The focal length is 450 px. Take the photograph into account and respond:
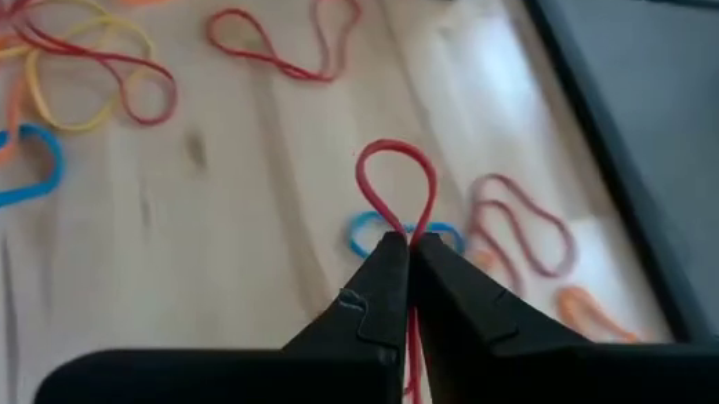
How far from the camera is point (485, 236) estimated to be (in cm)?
27.8

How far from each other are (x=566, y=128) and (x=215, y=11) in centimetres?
26.2

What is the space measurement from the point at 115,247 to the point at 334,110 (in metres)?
0.14

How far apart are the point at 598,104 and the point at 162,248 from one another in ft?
1.03

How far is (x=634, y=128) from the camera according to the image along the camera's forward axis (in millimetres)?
1721

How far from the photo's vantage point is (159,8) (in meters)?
0.25

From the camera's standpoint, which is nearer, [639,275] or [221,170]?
[221,170]

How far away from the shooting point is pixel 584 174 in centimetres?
32.6

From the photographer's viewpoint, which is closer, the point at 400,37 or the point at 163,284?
the point at 163,284

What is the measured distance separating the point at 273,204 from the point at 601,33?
2.09 meters

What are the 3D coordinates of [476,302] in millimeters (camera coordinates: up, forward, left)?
(-16, 71, -19)

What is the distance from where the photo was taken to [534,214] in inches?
11.72

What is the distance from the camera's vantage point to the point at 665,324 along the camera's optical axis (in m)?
0.30

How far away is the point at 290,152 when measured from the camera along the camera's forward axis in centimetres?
25.3

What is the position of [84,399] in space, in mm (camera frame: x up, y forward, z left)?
(-15, 35, 21)

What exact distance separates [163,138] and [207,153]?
23mm

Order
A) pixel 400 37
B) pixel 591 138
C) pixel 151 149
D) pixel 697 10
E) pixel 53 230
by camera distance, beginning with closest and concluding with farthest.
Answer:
pixel 53 230 → pixel 151 149 → pixel 400 37 → pixel 591 138 → pixel 697 10

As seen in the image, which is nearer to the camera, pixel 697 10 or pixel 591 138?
pixel 591 138

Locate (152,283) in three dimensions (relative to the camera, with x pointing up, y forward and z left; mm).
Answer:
(-37, 209, 94)

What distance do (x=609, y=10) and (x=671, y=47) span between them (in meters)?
0.37

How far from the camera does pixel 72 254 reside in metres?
0.20

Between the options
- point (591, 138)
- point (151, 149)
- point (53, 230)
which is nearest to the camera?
point (53, 230)

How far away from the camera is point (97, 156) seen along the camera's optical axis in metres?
0.22
